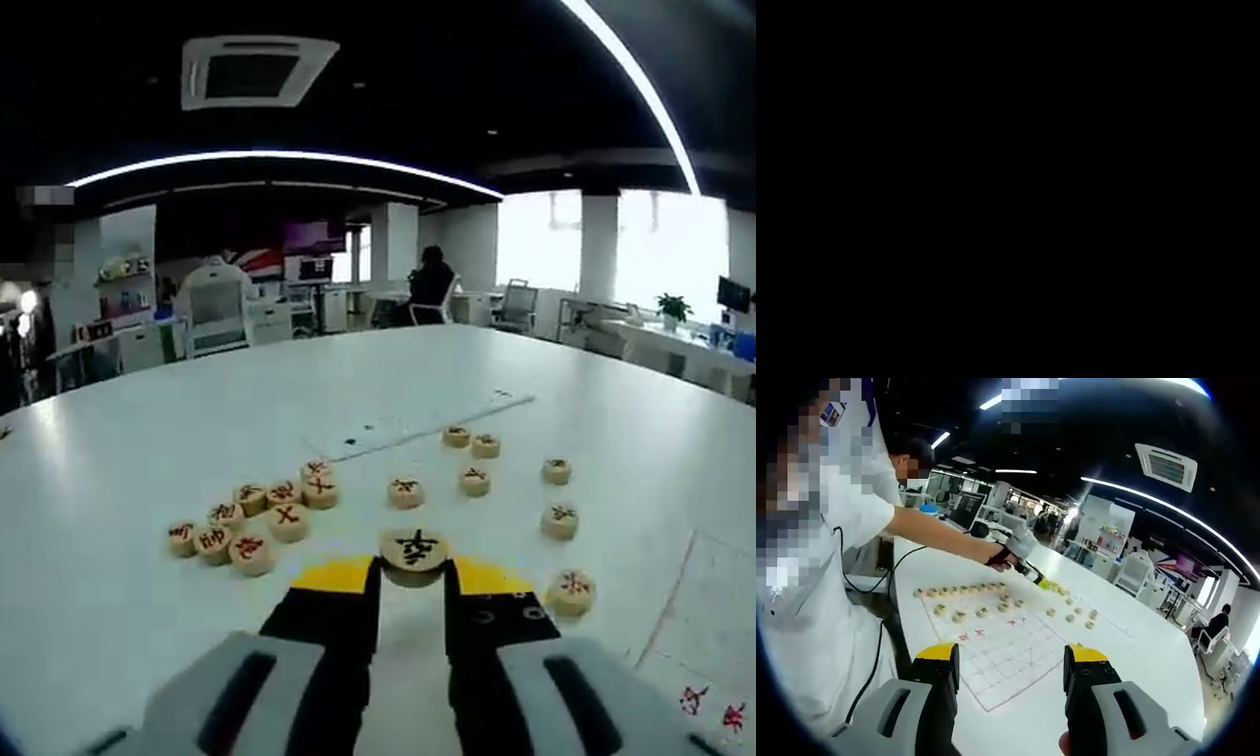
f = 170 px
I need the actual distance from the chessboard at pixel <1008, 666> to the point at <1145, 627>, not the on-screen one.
0.66 m
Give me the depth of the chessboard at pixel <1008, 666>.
0.25 m
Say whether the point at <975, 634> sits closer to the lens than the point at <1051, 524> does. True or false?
True
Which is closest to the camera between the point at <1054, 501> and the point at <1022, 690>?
The point at <1022, 690>
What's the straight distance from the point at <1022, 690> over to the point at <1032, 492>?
5.49 m
